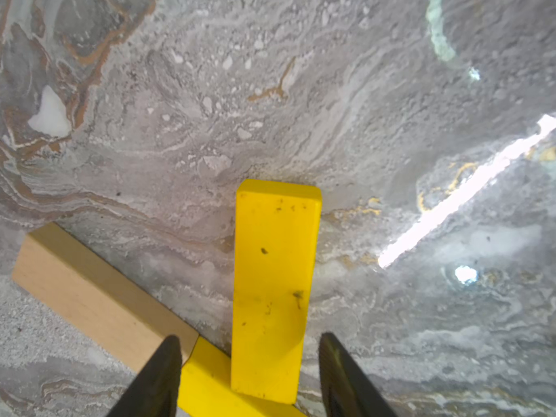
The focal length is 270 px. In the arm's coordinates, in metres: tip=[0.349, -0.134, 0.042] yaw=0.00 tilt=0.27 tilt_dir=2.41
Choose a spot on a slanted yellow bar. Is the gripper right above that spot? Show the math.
Slanted yellow bar: pixel (274, 282)
Going straight down, the gripper lands at: (257, 317)
Error right in the image: about 0.007 m
Error up in the image: about 0.016 m
Image right, in the arm's axes = (cos(yaw), sin(yaw)) = (cos(0.00), sin(0.00)) = (1.000, 0.000)
Image up, in the arm's axes = (-sin(yaw), cos(yaw)) = (0.000, 1.000)
Move = error right * image right + error up * image up = 0.007 * (1.000, 0.000) + 0.016 * (0.000, 1.000) = (0.007, 0.016) m
Target = tip + move = (0.349, -0.134) + (0.007, 0.016) = (0.356, -0.118) m
Distance to move = sqrt(0.007^2 + 0.016^2) = 0.017 m
Lined up (within 0.02 m)? 0.017 < 0.02, so yes
